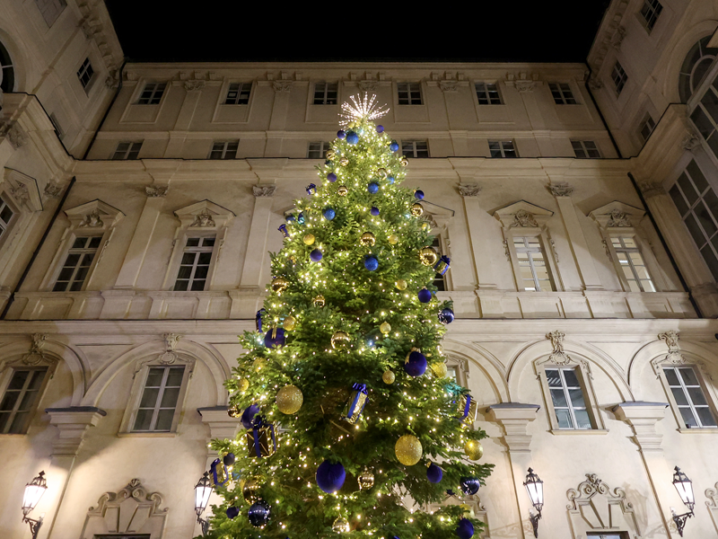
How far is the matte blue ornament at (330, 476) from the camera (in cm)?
359.2
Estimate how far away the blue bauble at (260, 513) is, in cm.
370.5
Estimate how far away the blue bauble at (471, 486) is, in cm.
428.5
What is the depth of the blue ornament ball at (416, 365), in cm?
430.5
